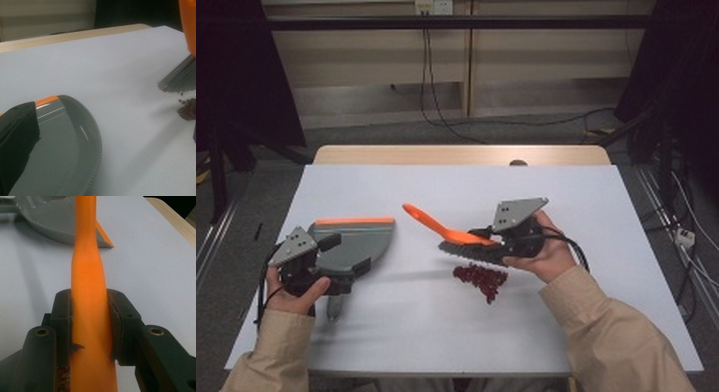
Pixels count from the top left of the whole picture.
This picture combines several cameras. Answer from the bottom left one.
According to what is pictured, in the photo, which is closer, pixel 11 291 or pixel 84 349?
pixel 84 349

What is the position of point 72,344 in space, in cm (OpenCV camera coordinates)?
(-1.2, 2.4, 8.3)

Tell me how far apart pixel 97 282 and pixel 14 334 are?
0.126 meters

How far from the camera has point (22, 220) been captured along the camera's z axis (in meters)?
0.299

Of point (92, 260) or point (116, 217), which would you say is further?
point (116, 217)

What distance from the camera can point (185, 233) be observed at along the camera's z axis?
1.472 ft

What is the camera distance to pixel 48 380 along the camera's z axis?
46mm

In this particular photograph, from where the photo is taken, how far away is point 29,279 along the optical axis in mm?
223

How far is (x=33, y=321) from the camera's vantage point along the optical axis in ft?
0.619

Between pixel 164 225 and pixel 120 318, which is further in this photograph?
pixel 164 225

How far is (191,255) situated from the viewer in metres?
0.353

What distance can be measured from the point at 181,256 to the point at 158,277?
3.42 inches

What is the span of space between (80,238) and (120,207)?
0.370 m

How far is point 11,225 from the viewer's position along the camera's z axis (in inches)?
11.10

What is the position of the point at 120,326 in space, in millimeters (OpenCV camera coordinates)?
(9, 14, 78)

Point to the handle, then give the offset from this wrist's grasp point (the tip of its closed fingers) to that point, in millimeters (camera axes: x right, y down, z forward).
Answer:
[88, 264], offset (2, -22, -18)

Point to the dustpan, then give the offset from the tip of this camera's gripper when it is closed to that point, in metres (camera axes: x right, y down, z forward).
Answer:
[56, 220], offset (-0.069, -0.142, 0.208)

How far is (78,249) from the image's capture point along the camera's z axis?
0.098m

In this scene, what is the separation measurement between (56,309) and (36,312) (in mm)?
126
